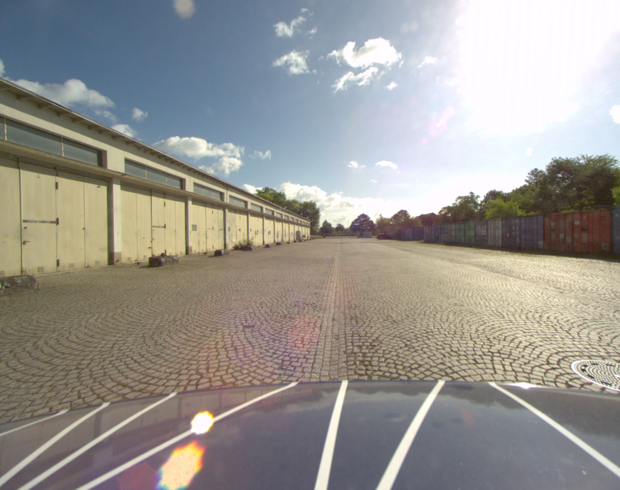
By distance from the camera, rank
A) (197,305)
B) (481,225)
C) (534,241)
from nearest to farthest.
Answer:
(197,305) < (534,241) < (481,225)

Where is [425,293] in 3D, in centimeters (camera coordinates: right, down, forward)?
(305, 127, 719)

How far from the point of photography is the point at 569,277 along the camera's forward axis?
861cm

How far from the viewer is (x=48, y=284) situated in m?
9.71

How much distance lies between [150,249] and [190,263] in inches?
82.1

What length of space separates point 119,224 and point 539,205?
5777 centimetres

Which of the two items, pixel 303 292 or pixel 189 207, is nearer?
pixel 303 292

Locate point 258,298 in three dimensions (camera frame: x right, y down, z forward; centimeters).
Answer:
(-120, 132, 733)

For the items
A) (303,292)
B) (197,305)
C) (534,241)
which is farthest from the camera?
(534,241)

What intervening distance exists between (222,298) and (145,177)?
11.2m

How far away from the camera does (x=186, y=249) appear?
19211 millimetres

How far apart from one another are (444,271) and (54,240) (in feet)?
46.5

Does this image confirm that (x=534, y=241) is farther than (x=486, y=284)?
Yes

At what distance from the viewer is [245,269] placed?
12892 millimetres

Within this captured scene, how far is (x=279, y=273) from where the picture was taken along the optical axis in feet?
38.0

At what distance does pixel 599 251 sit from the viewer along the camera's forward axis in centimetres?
1348

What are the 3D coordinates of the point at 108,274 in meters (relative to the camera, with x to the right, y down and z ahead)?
(-7.30, 1.07, 11.65)

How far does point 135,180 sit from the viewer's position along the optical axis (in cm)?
1407

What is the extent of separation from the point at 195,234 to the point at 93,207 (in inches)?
311

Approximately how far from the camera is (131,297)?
7699mm

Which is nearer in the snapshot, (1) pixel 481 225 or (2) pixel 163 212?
(2) pixel 163 212

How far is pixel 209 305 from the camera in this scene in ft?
22.2

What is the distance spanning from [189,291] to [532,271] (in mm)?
12161
